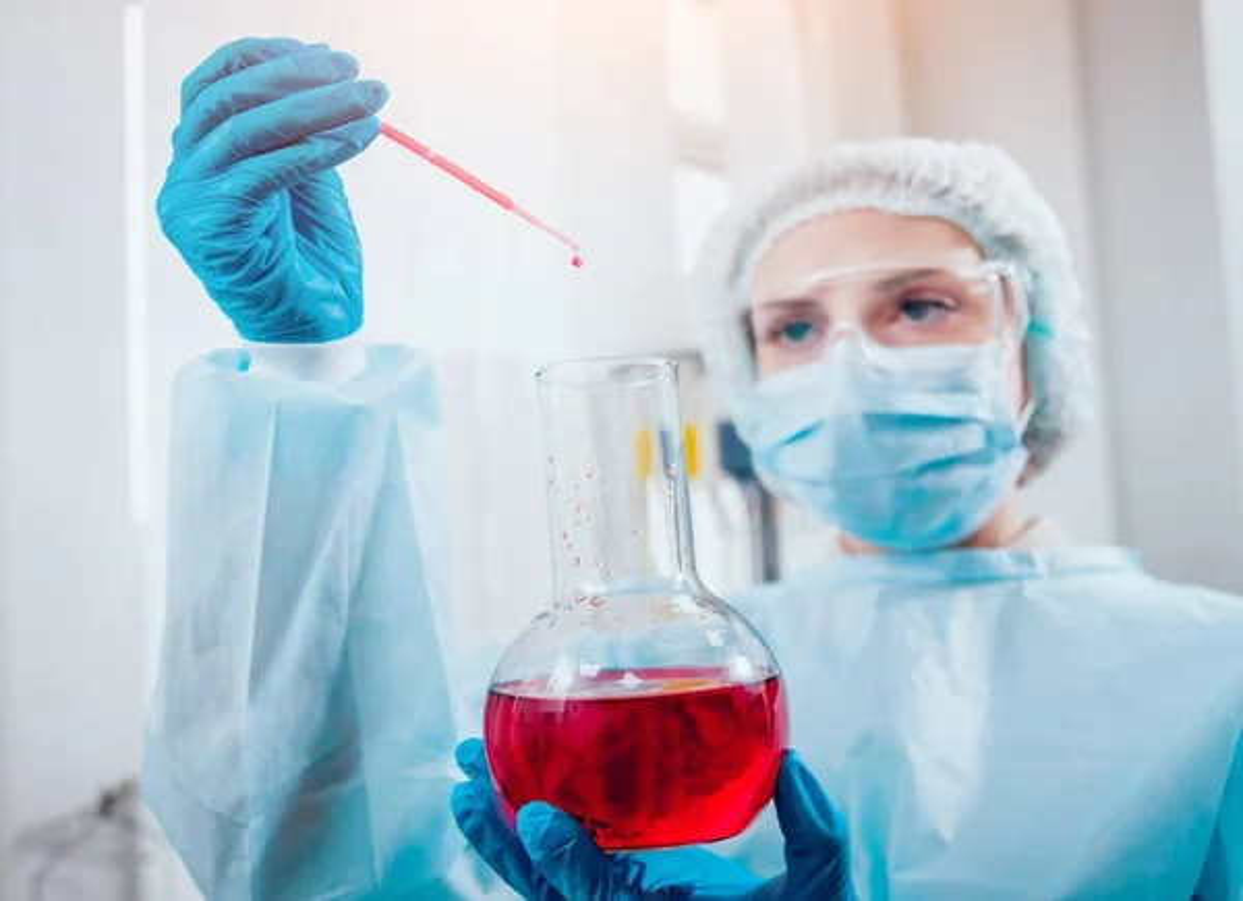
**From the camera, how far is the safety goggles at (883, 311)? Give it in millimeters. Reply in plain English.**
Estimated at 843 mm.

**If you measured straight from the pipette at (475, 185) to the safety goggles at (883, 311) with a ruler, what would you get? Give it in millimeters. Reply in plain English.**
217 mm or so.

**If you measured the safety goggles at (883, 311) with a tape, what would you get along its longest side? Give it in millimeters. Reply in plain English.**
close to 146 mm

